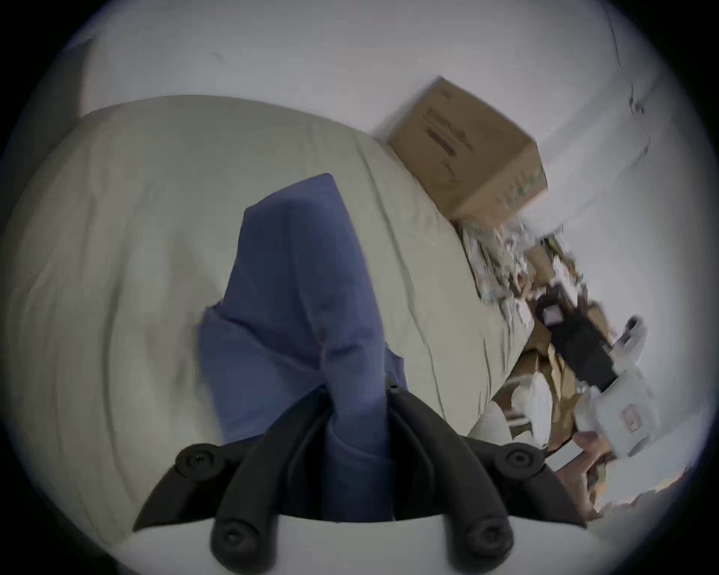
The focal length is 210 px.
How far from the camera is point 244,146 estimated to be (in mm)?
377

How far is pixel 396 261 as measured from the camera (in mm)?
438

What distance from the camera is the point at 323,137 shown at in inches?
23.72

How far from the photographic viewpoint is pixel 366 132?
0.904m

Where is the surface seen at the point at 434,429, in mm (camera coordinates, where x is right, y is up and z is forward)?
(26, -49, 61)

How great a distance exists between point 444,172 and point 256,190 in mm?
759

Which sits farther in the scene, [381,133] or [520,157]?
[381,133]

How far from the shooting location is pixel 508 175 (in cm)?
61.1

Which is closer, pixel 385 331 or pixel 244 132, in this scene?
pixel 385 331

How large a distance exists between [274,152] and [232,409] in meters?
0.520

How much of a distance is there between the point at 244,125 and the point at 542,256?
6.785 feet

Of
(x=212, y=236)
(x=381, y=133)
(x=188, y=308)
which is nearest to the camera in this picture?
(x=188, y=308)

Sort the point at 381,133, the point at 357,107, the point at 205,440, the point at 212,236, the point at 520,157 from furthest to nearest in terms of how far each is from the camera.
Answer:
the point at 381,133
the point at 357,107
the point at 520,157
the point at 212,236
the point at 205,440

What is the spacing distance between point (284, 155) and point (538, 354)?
1586mm

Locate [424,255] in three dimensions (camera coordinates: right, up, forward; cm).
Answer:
(16.4, 8.5, 52.2)

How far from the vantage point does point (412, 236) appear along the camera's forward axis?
539mm

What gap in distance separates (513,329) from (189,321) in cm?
89.2

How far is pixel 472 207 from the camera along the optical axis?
76.1 centimetres

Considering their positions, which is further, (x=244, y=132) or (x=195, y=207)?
(x=244, y=132)

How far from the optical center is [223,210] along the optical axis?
27.7 cm

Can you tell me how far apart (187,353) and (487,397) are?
55.8 cm

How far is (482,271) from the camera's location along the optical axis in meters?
0.662

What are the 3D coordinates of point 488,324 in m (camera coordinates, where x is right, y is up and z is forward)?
(0.377, -0.105, 0.547)
